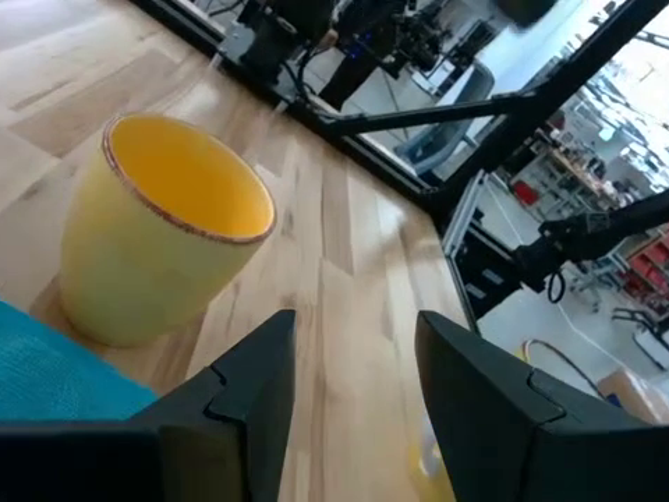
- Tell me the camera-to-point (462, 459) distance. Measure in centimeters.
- around 8.2 cm
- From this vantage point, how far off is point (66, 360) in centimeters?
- around 21.2 cm
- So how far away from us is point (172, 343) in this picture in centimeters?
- around 27.6 cm
